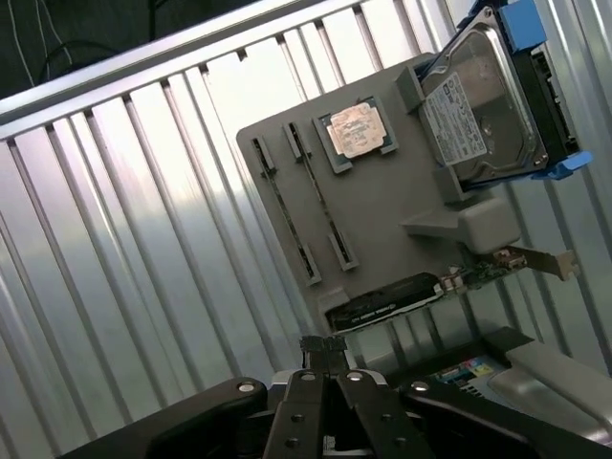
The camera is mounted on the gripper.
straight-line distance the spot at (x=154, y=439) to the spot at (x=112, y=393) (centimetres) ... 35
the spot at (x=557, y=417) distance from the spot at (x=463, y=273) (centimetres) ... 11
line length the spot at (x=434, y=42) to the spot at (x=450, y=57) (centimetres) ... 12
